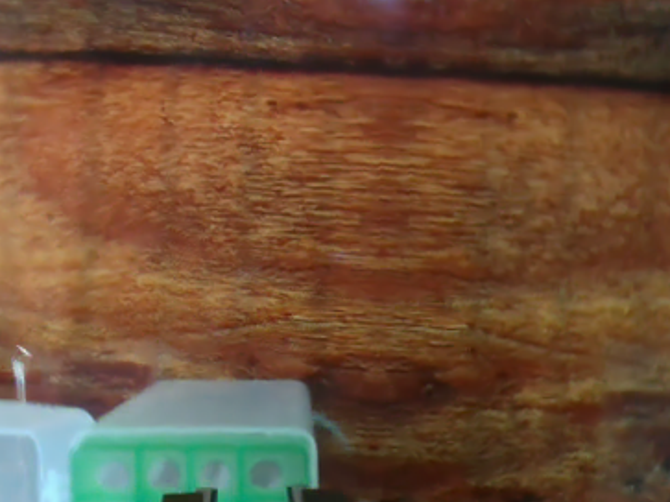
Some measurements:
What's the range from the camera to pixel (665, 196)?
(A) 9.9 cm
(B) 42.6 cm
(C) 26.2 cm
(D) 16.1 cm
(B) 42.6 cm
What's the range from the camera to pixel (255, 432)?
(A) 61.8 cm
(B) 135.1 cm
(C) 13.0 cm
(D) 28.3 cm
(D) 28.3 cm
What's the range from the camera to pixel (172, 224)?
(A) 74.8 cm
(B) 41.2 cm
(B) 41.2 cm
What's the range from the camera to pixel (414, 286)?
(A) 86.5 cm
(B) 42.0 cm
(B) 42.0 cm
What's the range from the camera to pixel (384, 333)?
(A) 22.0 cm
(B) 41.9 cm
(B) 41.9 cm
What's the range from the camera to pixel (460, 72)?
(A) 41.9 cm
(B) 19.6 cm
(A) 41.9 cm
